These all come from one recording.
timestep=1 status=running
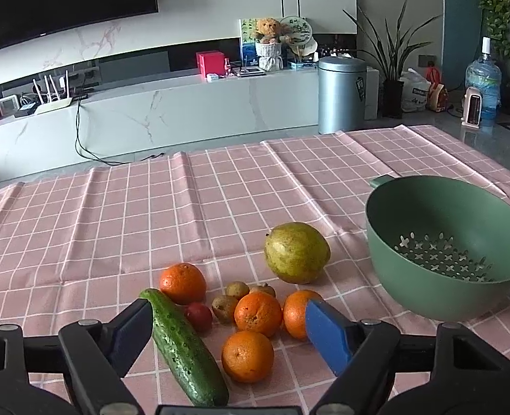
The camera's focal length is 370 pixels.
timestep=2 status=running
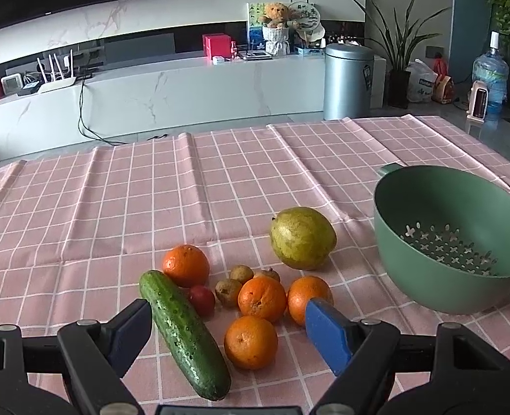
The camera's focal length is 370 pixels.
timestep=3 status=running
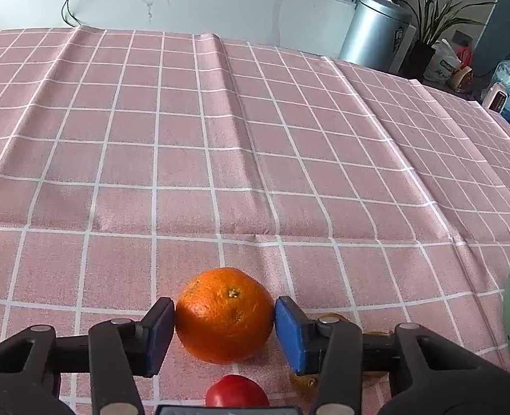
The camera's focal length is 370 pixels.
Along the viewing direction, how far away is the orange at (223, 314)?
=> 14.0 cm
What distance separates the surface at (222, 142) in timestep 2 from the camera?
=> 66.9 cm
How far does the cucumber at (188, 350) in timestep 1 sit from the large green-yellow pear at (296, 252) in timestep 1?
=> 14.5 cm
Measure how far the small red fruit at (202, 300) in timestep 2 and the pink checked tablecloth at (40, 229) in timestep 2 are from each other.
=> 28.7 cm
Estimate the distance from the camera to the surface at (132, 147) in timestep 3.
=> 26.0 cm
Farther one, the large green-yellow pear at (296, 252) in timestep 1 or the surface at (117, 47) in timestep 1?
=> The surface at (117, 47) in timestep 1
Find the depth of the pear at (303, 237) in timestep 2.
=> 35.7 cm
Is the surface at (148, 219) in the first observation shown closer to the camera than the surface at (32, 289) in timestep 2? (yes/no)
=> No
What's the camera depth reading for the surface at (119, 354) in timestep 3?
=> 7.9 cm
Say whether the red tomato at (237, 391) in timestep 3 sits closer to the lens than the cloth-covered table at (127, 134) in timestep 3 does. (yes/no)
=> Yes
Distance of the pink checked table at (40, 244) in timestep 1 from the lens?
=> 46.9 cm
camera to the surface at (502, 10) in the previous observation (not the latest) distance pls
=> 202.0 cm
